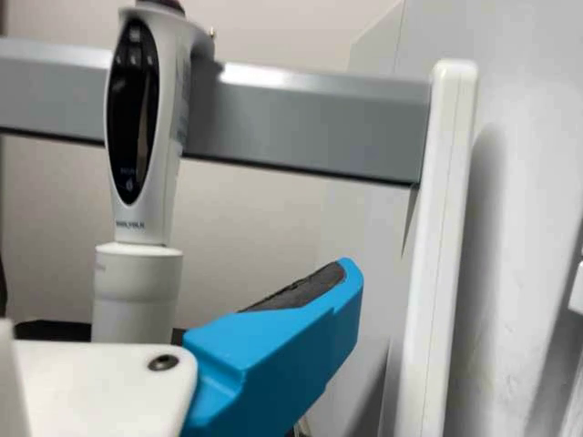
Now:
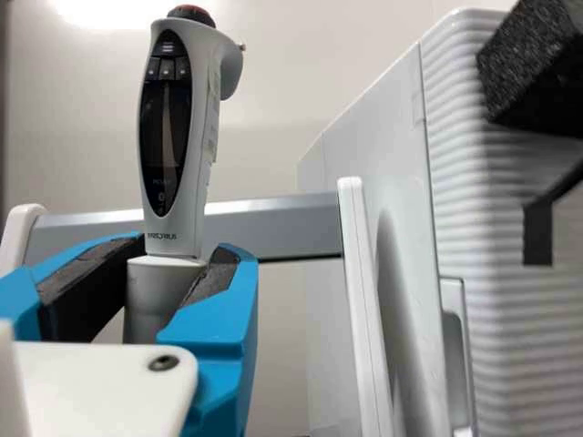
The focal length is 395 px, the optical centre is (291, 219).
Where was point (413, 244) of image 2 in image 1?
[536, 190]
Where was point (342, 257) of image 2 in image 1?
[413, 186]
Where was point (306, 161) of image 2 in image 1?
[368, 40]
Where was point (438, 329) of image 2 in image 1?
[545, 330]
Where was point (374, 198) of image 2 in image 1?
[477, 104]
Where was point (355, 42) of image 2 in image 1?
out of view
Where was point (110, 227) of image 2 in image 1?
[77, 73]
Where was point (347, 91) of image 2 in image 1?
out of view
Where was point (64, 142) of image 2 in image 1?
out of view
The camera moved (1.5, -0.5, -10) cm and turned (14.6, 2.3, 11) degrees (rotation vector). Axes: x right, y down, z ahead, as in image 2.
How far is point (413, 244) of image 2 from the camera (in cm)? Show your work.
Same point in image 1: (536, 190)
Lens distortion: small
Without the rotation = (536, 190) rotated by (-14.6, -2.3, -11) degrees = (514, 246)
Shift in x = 514 - 413 = 101 px
Pixels from centre = 514 - 291 = 223 px
Depth = (focal length * move right - pixels from centre * move ahead) / shift = (395 * 1.5 - 223 * (-10)) / 101 = (592.5 - (-2230)) / 101 = 2822.5 / 101 = 27.9 cm
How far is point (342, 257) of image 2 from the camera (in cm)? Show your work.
Same point in image 1: (413, 186)
Lens distortion: small
Without the rotation = (413, 186) rotated by (-14.6, -2.3, -11) degrees = (397, 265)
Shift in x = 397 - 342 = 55 px
Pixels from centre = 397 - 291 = 106 px
Depth = (focal length * move right - pixels from centre * move ahead) / shift = (395 * 1.5 - 106 * (-10)) / 55 = (592.5 - (-1060)) / 55 = 1652.5 / 55 = 30.0 cm
